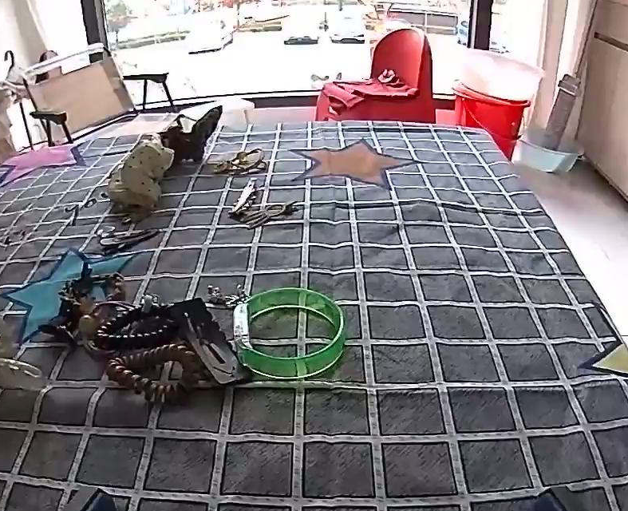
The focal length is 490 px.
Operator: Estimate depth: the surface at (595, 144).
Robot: 1.838 m or so.
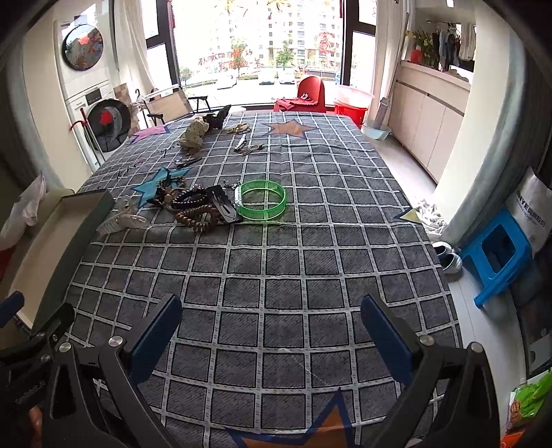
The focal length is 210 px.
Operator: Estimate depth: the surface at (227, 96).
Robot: 1.873 m or so.
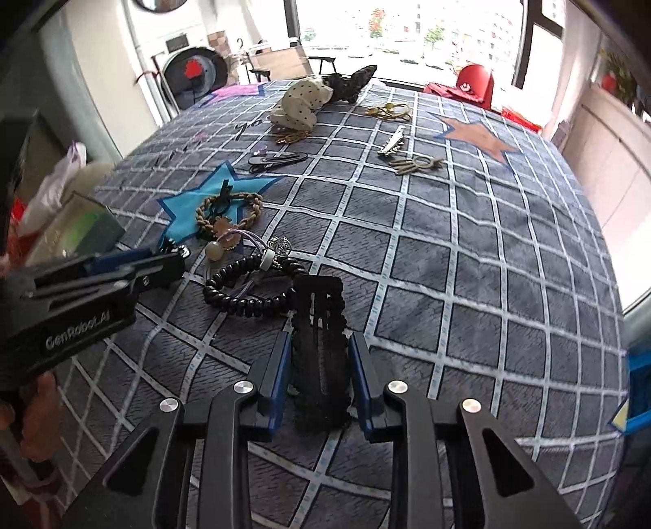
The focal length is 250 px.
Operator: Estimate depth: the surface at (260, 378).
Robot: 0.085 m or so.
